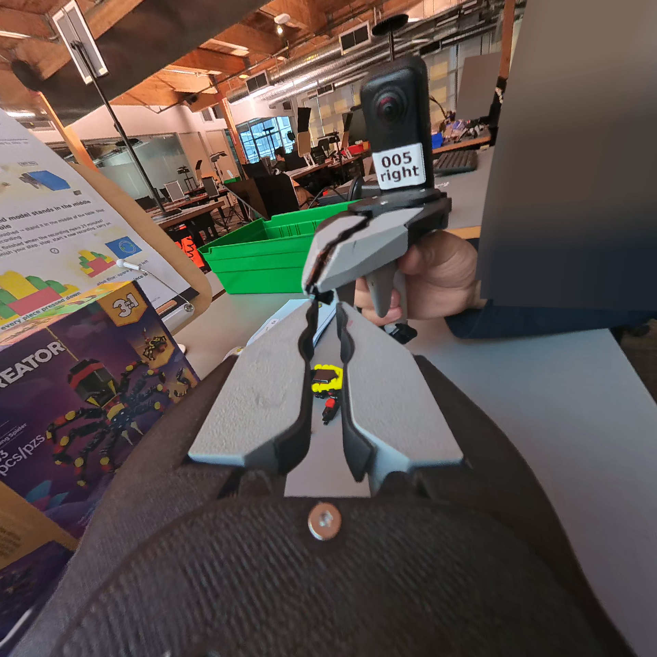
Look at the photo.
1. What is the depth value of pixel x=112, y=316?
22.5 cm
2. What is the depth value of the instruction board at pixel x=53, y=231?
29.5 cm
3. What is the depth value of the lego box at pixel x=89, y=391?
20.6 cm
